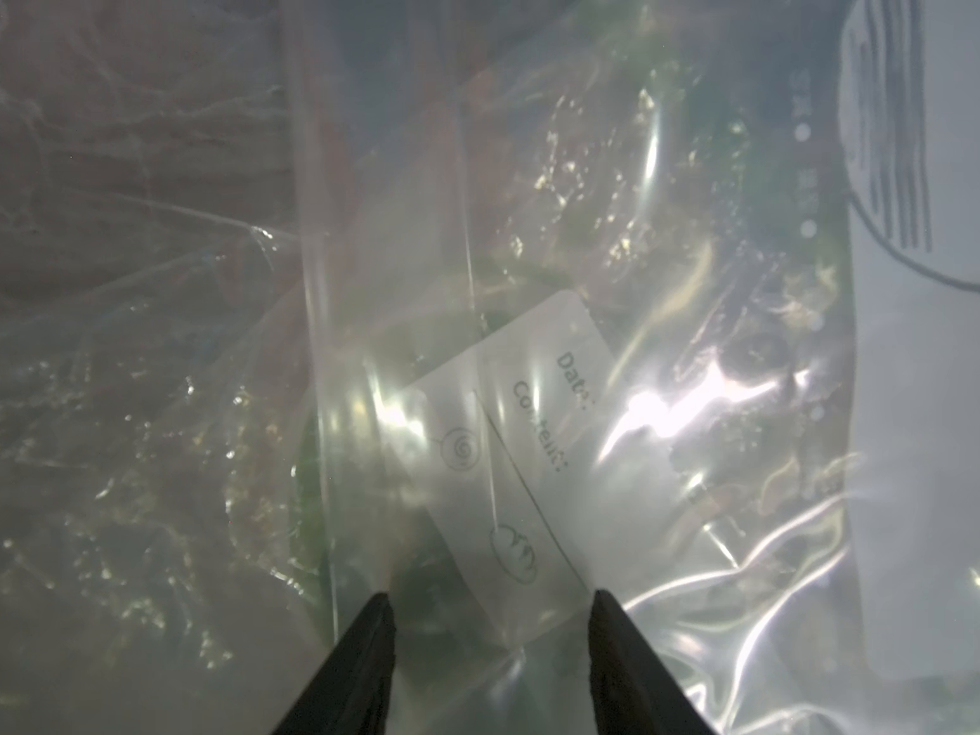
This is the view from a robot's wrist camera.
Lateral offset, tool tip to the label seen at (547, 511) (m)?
right: 0.013 m
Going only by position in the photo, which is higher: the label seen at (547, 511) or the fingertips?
the label seen at (547, 511)
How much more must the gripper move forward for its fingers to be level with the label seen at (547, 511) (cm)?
1.5 cm
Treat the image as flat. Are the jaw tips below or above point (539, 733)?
above
